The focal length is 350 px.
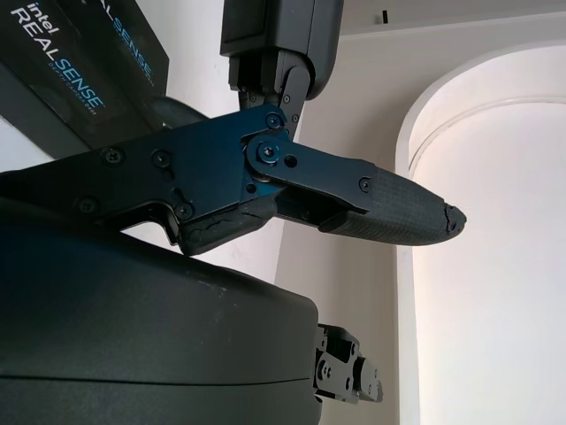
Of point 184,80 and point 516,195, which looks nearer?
point 184,80

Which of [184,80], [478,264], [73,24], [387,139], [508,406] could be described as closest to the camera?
[73,24]

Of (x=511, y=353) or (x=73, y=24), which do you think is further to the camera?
(x=511, y=353)

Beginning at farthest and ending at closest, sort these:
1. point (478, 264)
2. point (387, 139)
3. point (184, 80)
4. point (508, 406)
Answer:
point (387, 139), point (478, 264), point (508, 406), point (184, 80)

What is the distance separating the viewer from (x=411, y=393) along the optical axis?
1.667ft

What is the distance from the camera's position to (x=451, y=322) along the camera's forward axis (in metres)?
0.620

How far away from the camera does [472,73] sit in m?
0.747

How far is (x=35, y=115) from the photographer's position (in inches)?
7.48

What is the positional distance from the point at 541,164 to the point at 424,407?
536 millimetres

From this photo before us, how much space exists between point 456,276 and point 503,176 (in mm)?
246

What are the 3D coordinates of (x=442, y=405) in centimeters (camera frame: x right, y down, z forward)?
(25.1, 31.8, 56.9)

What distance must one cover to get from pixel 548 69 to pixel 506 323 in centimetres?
54.4

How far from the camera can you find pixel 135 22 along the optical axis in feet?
0.812

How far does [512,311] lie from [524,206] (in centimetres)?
21.4

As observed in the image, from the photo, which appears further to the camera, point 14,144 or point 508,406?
point 508,406

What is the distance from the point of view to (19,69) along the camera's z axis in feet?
0.545

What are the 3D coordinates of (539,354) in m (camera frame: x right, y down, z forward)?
(0.409, 0.232, 0.566)

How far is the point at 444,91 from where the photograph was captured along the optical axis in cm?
75.0

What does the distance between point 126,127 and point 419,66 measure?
2.809ft

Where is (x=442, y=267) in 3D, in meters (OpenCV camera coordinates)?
(0.293, 0.105, 0.667)

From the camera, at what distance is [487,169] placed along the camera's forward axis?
73.8 centimetres

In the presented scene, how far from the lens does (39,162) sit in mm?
218

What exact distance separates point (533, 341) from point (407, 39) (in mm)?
789
